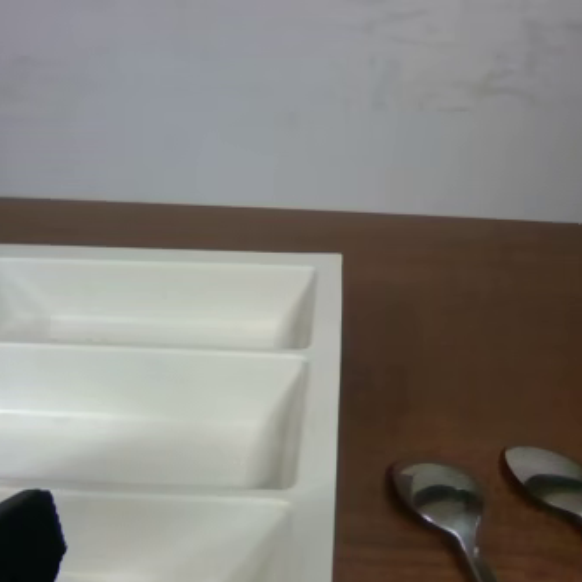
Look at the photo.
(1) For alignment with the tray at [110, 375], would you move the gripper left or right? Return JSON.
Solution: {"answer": "left"}
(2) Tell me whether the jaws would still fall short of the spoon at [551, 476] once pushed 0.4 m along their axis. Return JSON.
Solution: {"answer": false}
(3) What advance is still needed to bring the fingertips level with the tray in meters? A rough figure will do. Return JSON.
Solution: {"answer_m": 0.22}
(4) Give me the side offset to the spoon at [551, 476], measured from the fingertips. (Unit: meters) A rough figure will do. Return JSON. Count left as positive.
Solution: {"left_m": -0.13}
